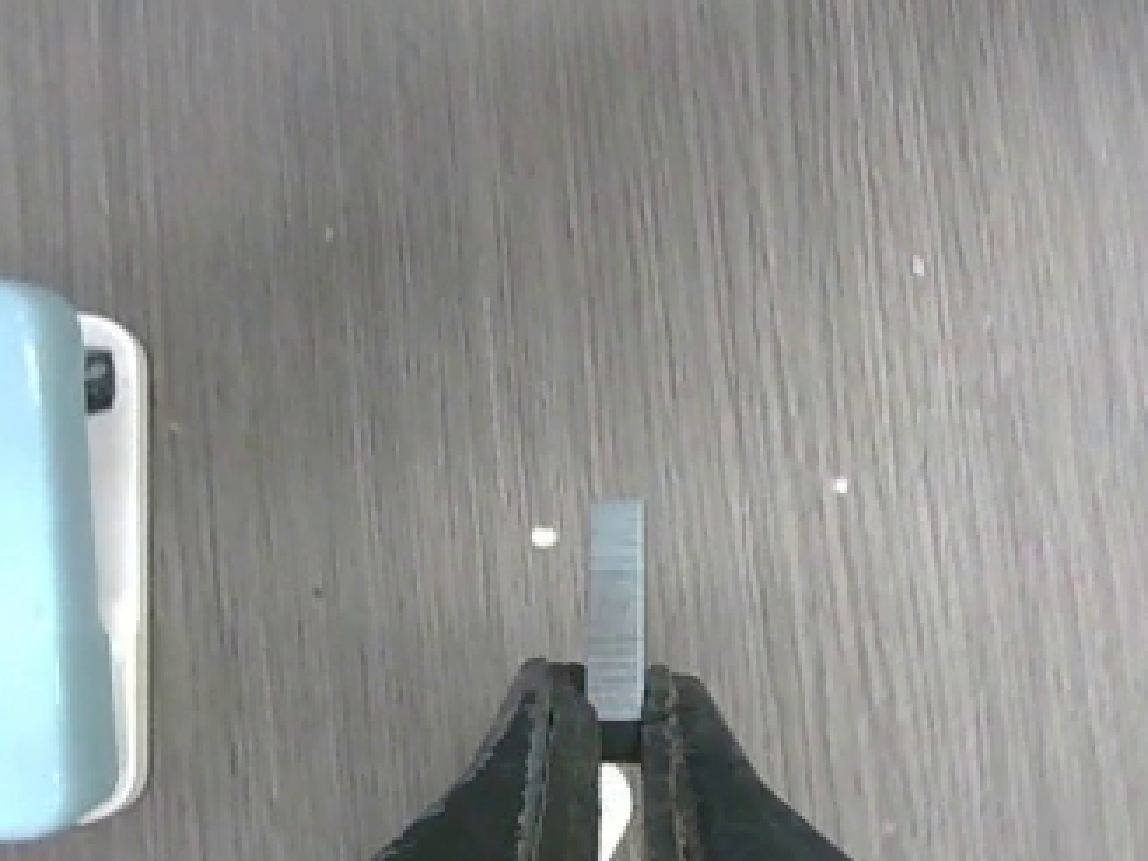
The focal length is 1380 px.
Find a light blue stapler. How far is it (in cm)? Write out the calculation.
Position in the image: (26, 390)
Edge pixels: (24, 285), (24, 838)
Span in pixels = 838 - 285 = 553 px
Actual span ≈ 10.2 cm
Distance from the camera = focal length · actual span / span in pixels = 1380 · 10.2 / 553 = 25.5 cm
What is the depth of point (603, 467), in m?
0.288
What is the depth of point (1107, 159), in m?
0.288
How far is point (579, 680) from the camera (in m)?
0.134
